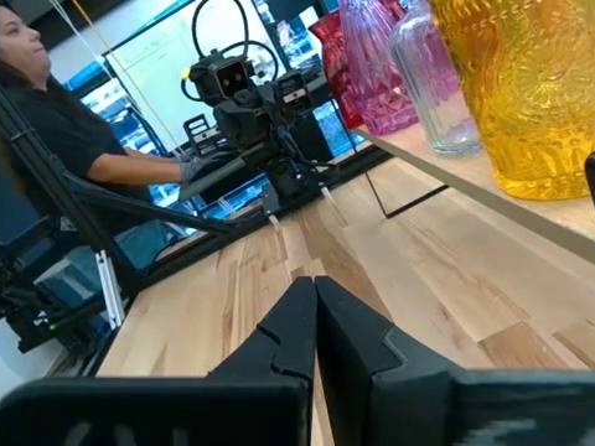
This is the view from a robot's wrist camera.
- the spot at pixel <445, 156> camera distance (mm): 250
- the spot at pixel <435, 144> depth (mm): 246
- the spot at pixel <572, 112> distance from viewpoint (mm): 148
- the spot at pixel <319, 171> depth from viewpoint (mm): 787
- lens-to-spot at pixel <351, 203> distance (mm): 641
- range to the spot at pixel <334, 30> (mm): 394
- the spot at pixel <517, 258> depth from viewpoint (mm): 362
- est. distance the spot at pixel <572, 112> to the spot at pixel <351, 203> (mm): 494
